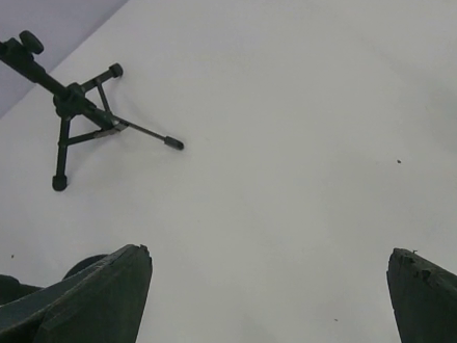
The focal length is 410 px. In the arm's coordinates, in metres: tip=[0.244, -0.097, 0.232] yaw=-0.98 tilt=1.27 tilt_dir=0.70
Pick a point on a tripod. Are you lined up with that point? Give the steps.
Tripod: at (14, 52)
Going straight down, the gripper lands at: (358, 316)
Error right in the image ≈ -0.265 m
Error up in the image ≈ 0.224 m
Image right, in the arm's axes = (cos(yaw), sin(yaw)) = (cos(-0.98), sin(-0.98)) = (0.557, -0.830)
Image up, in the arm's axes = (-sin(yaw), cos(yaw)) = (0.830, 0.557)
Move = error right × image right + error up × image up = -0.265 × (0.557, -0.830) + 0.224 × (0.830, 0.557) = (0.038, 0.345) m
New position = tip + move = (0.244, -0.097) + (0.038, 0.345) = (0.282, 0.248) m
Distance to move = √(0.038² + 0.345²) = 0.347 m
Lined up (within 0.02 m)? 0.347 ≥ 0.02, so no
